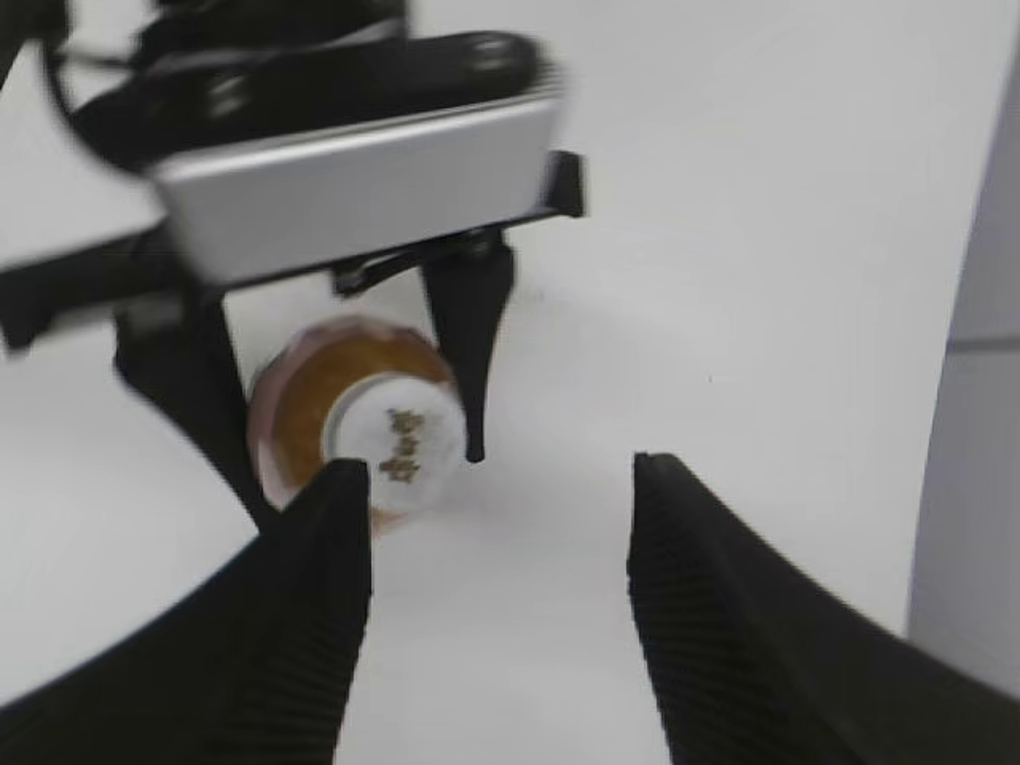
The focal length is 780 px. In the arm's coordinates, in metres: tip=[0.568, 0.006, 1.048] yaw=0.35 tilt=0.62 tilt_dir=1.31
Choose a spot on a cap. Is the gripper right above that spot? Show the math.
Cap: pixel (400, 445)
Where the gripper would land: (399, 484)
Gap right in the picture ~ 0.000 m
Gap up in the picture ~ 0.009 m
Picture right, in the arm's axes = (cos(yaw), sin(yaw)) = (cos(0.35), sin(0.35)) = (0.939, 0.343)
Picture up, in the arm's axes = (-sin(yaw), cos(yaw)) = (-0.343, 0.939)
Move = gap right * picture right + gap up * picture up = 0.000 * (0.939, 0.343) + 0.009 * (-0.343, 0.939) = (-0.003, 0.008) m
New position = tip + move = (0.568, 0.006) + (-0.003, 0.008) = (0.565, 0.014) m
Length of the move = sqrt((-0.003)**2 + 0.008**2) = 0.009 m
Lined up (within 0.02 m)? 0.009 < 0.02, so yes
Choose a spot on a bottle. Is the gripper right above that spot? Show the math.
Bottle: pixel (311, 400)
Where the gripper would land: (399, 484)
Gap right in the picture ~ -0.012 m
Gap up in the picture ~ 0.020 m
Picture right, in the arm's axes = (cos(yaw), sin(yaw)) = (cos(0.35), sin(0.35)) = (0.939, 0.343)
Picture up, in the arm's axes = (-sin(yaw), cos(yaw)) = (-0.343, 0.939)
Move = gap right * picture right + gap up * picture up = -0.012 * (0.939, 0.343) + 0.020 * (-0.343, 0.939) = (-0.018, 0.015) m
New position = tip + move = (0.568, 0.006) + (-0.018, 0.015) = (0.550, 0.021) m
Length of the move = sqrt((-0.018)**2 + 0.015**2) = 0.023 m
Lined up (within 0.02 m)? 0.023 >= 0.02, so no
